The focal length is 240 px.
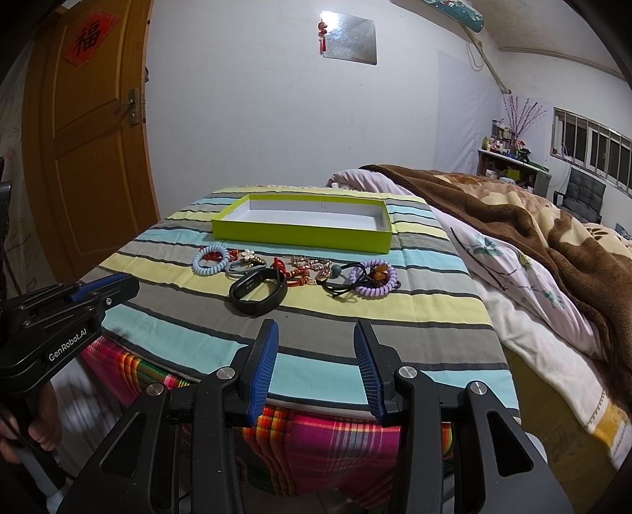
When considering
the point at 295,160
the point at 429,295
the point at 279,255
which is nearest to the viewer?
the point at 429,295

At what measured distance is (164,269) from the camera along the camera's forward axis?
0.302 m

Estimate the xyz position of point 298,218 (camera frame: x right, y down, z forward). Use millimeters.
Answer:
(-29, -86, 445)

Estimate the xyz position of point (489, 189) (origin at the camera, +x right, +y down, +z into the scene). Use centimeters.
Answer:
(68.4, -29.6, 73.8)

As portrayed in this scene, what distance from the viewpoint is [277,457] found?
0.451 ft

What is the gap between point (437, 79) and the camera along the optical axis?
4.479ft

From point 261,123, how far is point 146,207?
81.6 cm

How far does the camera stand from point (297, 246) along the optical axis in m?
0.354

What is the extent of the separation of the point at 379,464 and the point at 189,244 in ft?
1.280

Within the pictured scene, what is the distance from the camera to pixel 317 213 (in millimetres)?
468

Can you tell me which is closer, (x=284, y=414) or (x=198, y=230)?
(x=284, y=414)

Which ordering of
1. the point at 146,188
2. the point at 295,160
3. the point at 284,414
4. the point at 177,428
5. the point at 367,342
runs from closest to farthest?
the point at 177,428, the point at 367,342, the point at 284,414, the point at 146,188, the point at 295,160

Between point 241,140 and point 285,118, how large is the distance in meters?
0.298

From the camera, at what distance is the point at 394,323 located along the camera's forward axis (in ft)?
0.731

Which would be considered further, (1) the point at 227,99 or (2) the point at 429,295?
(1) the point at 227,99

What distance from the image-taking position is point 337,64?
1.163 m

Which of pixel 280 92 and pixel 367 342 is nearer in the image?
pixel 367 342

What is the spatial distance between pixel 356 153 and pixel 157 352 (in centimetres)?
166.8

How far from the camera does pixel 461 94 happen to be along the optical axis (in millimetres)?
1487

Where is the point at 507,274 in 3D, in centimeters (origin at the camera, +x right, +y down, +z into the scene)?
(41.2, 1.9, 39.9)

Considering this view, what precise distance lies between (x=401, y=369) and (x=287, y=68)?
5.293 ft

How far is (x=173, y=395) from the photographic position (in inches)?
2.61

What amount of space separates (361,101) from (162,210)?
1505mm
